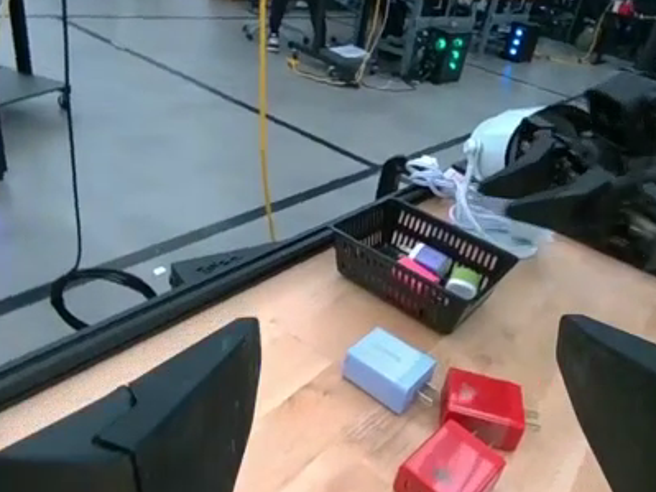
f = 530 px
Q1. Should a person facing the camera turn right to look at the red plug block near (449, 473)?
[a] yes
[b] no
A1. [b]

Q2. To protect a centred gripper from the red plug block near (449, 473), on which side should a bumper pad go, right or left?
[a] right
[b] left
A2. [a]

